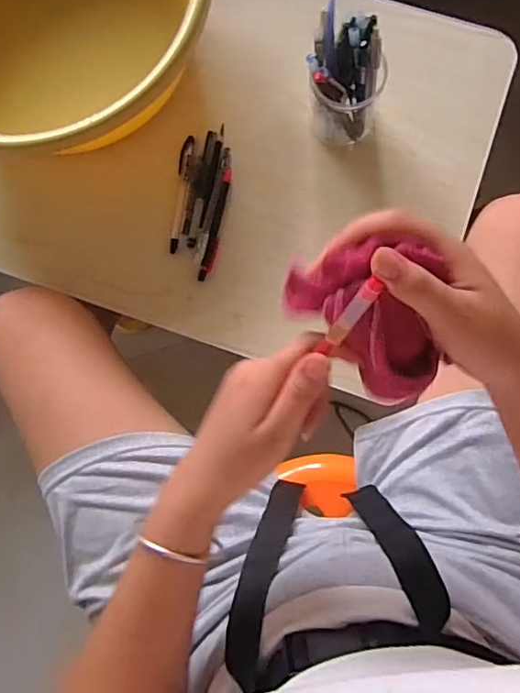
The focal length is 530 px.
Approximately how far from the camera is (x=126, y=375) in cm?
59.5

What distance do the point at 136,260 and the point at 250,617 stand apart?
44.0cm

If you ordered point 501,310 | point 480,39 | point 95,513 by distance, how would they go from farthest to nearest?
point 480,39
point 95,513
point 501,310

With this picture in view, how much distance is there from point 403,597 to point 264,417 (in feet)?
0.60

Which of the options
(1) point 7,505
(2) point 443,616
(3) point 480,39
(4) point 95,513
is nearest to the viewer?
(2) point 443,616

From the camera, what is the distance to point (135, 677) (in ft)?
1.21

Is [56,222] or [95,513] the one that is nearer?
[95,513]

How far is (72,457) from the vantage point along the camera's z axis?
529 millimetres

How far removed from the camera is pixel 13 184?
0.64m

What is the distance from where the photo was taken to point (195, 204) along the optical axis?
2.014ft

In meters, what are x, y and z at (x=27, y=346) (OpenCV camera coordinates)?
(-0.232, -0.004, 0.539)

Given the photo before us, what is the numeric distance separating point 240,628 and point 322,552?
8.5 cm

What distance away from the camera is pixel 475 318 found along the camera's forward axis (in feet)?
0.89

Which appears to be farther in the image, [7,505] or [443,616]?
[7,505]

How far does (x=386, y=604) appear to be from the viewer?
394 mm

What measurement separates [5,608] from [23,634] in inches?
2.60

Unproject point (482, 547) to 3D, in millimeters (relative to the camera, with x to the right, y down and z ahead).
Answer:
(197, 173, 486)

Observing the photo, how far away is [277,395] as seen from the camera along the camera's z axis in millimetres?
317

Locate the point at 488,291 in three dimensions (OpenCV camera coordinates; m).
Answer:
(0.120, -0.031, 0.271)

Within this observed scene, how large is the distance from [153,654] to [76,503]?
0.19 metres

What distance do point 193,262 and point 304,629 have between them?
38.2cm

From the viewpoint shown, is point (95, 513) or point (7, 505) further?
point (7, 505)

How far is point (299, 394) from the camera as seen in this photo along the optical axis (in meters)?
0.31
